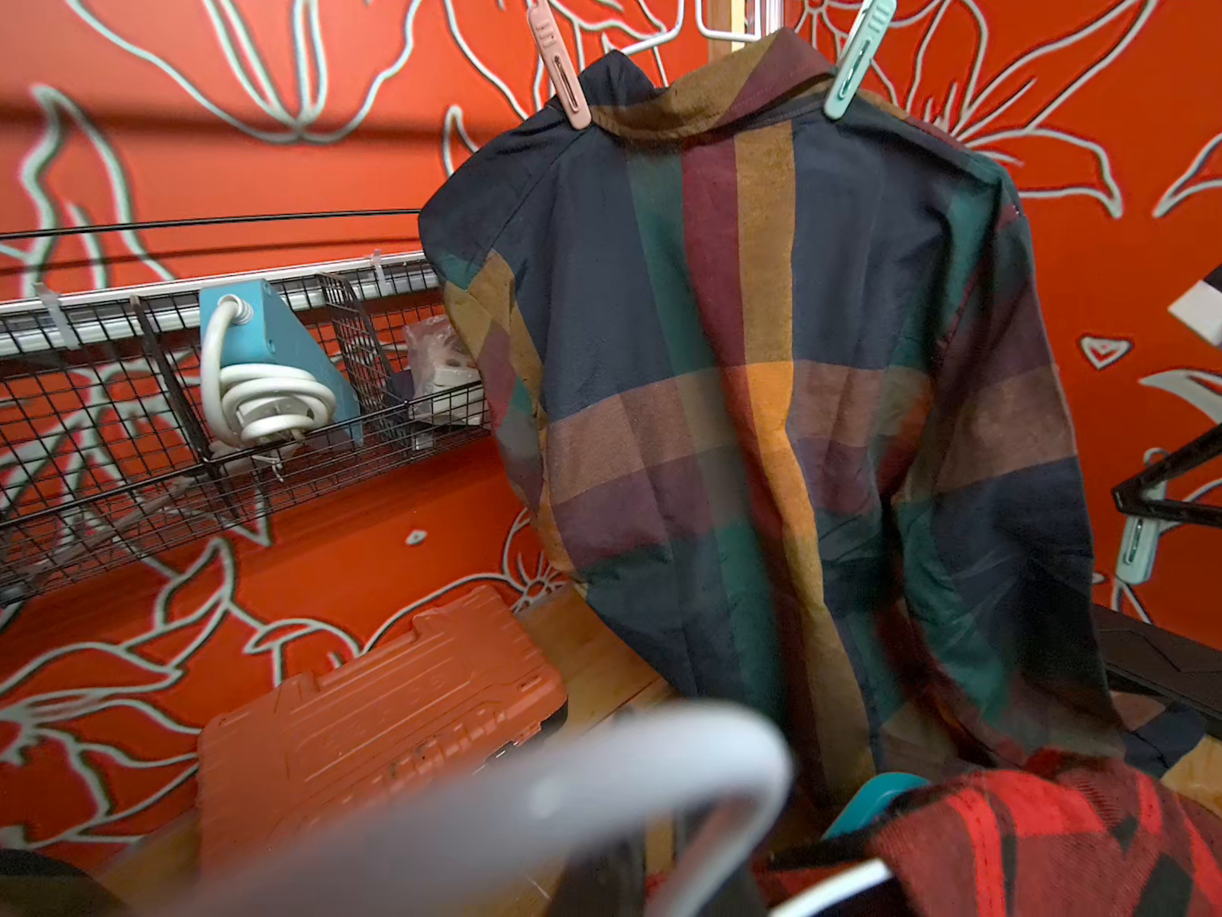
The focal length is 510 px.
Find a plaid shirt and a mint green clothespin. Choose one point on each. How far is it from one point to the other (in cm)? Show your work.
Plaid shirt: pixel (741, 303), depth ≈ 31.1 cm
Mint green clothespin: pixel (848, 65), depth ≈ 29.8 cm
Offset across the image ≈ 14.0 cm
Depth offset = 31.1 - 29.8 = 1.3 cm
Straight-line distance = √(offset across the image² + depth offset²) = √(14.0² + 1.3²) = 14.1 cm
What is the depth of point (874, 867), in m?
0.08
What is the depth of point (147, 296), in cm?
35.0
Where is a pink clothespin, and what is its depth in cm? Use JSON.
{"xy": [563, 78], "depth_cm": 29.7}
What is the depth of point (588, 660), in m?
0.56
